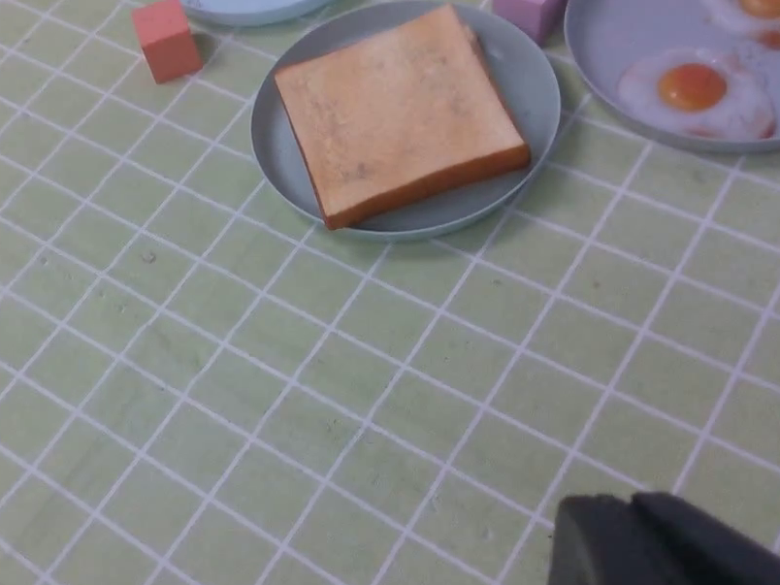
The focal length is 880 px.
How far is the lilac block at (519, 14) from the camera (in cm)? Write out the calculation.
True span: about 4.2 cm
Opposite edges: (496, 14), (562, 14)
Span in the image = 562 - 496 = 66 px
Distance from the camera = focal length * true span / span in the image = 880 * 4.2 / 66 = 56.0 cm
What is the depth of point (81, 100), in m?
0.624
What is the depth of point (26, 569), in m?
0.463
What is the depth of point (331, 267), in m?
0.522
